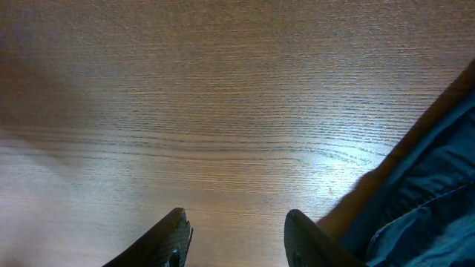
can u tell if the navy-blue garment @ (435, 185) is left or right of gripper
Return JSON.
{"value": "right"}
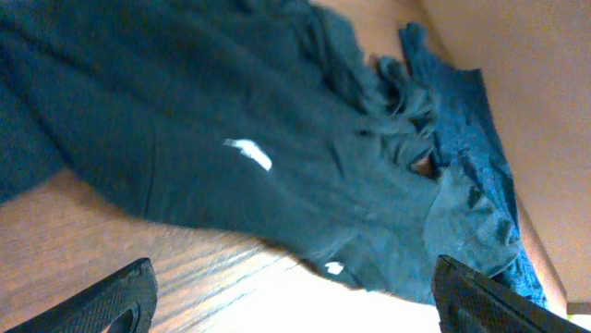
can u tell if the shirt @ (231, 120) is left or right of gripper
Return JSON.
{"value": "left"}
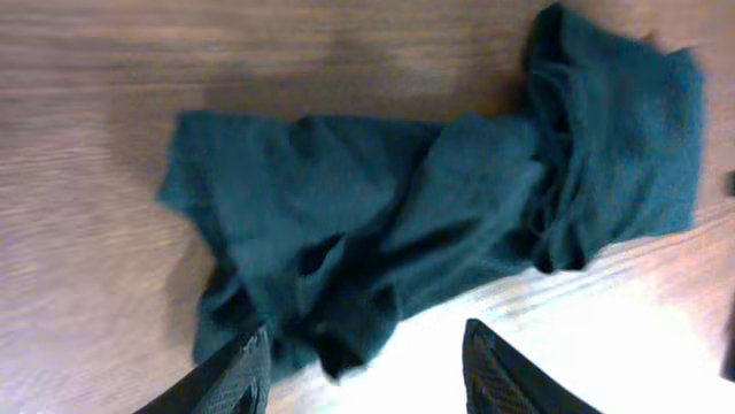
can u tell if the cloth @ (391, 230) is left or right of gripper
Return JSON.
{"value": "right"}
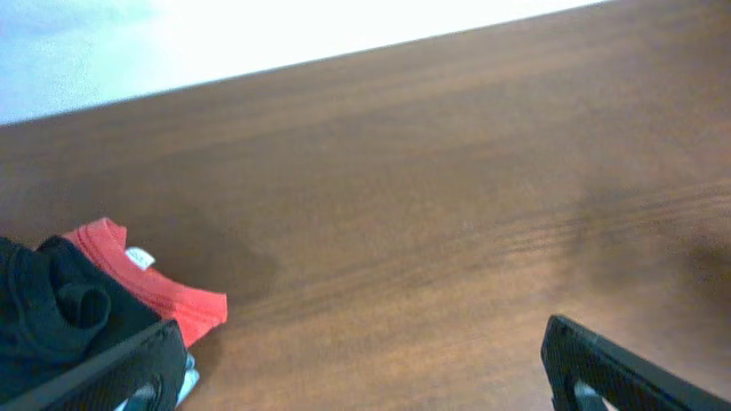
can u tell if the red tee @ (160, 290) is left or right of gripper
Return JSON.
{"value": "left"}
